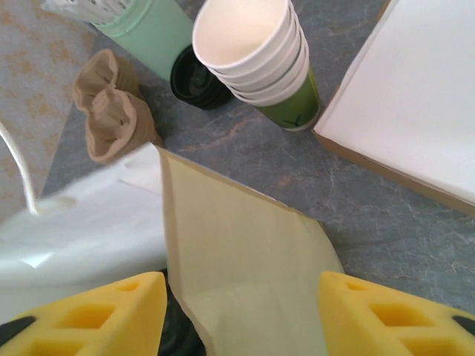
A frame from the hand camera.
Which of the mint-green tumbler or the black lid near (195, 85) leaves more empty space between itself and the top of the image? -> the black lid
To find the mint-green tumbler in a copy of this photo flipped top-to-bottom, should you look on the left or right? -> left
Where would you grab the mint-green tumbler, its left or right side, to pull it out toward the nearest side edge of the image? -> left
